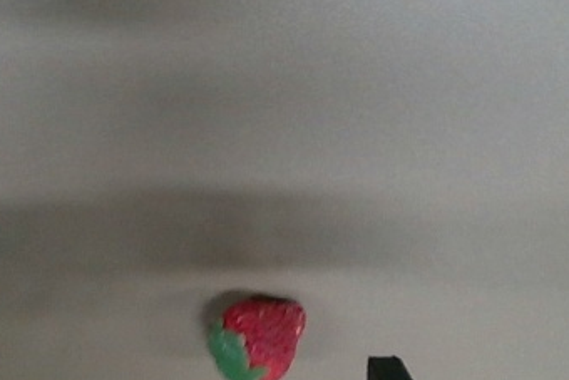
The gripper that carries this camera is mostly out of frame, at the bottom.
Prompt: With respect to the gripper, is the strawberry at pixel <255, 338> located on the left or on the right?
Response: That's right.

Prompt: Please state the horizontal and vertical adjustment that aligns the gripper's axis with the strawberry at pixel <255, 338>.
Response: Move the gripper 0.024 meters to the right and 0.024 meters down.

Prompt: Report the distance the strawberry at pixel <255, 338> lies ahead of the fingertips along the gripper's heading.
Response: That'd be 0.070 meters.

